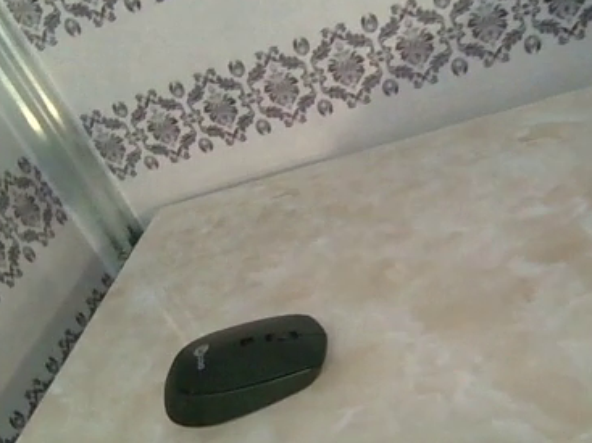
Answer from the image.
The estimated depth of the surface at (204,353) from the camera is fourteen inches.
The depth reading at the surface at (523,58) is twenty inches.
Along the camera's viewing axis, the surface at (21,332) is twenty-one inches out.
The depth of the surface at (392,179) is twenty inches.
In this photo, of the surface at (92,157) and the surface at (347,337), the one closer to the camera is the surface at (347,337).
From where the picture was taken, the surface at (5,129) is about twenty-three inches away.
